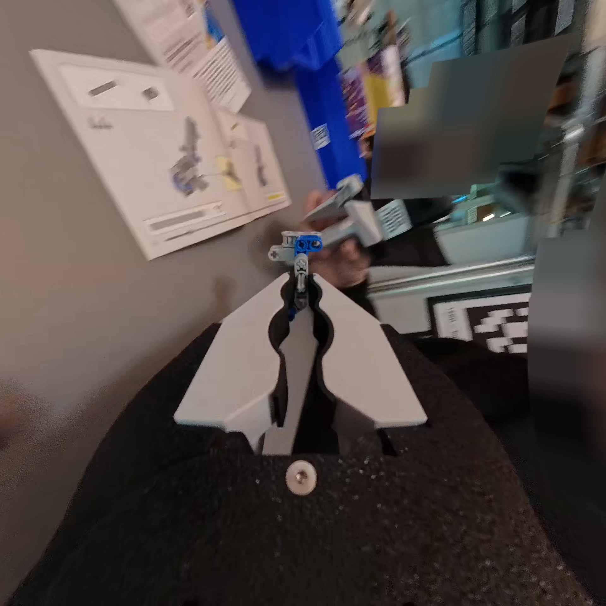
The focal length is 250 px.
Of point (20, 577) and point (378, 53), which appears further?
point (378, 53)

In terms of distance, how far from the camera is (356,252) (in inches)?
10.28

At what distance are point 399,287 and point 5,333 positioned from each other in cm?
424.6

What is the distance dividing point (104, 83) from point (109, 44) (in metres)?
0.042

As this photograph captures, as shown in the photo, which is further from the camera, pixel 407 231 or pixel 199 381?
pixel 407 231

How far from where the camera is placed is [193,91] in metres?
0.180

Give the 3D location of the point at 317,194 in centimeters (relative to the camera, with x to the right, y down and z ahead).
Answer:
(1.6, -11.6, 27.3)

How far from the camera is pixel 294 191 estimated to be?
399 millimetres

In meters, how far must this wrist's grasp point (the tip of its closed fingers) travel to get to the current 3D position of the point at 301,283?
0.017

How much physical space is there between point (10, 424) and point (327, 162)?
0.693 meters

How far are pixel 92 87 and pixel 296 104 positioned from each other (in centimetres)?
44.7

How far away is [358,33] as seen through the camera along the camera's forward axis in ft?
12.432

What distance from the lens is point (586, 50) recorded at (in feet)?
7.412

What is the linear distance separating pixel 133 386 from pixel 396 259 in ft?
3.908

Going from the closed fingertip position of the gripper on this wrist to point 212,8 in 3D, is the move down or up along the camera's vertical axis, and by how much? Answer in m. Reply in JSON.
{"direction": "up", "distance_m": 0.296}

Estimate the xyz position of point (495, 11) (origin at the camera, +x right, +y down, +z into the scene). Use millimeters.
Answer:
(3019, -4588, 3997)

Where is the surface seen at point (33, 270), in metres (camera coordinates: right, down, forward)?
(-0.114, -0.014, 0.108)

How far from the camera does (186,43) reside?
0.700 feet

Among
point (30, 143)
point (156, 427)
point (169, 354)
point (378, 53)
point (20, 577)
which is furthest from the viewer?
point (378, 53)

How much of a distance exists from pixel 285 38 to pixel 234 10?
0.071 metres

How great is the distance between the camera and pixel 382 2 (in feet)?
14.903

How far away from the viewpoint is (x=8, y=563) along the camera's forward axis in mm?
89

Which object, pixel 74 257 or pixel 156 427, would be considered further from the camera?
pixel 74 257

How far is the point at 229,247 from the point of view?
0.230 metres

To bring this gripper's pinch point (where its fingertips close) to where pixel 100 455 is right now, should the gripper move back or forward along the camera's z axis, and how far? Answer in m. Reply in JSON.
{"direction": "back", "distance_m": 0.095}

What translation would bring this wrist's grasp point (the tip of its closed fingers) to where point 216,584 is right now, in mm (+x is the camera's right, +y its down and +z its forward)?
(-13, 57, -115)

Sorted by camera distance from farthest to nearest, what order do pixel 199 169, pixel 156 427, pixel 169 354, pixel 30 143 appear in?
pixel 199 169 → pixel 169 354 → pixel 30 143 → pixel 156 427
